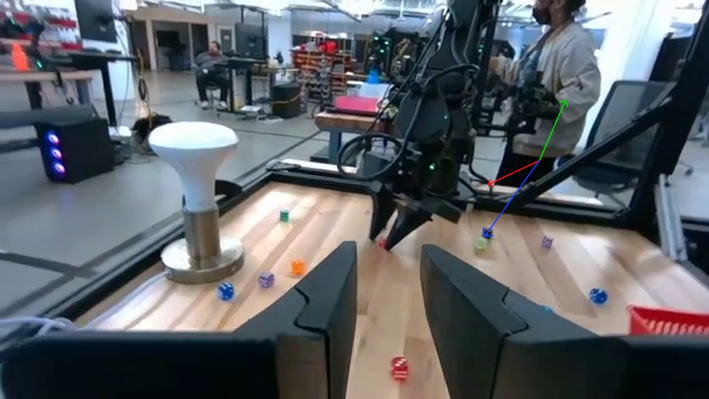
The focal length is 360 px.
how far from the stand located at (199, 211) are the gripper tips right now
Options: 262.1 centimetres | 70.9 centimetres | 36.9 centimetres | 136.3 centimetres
36.9 centimetres
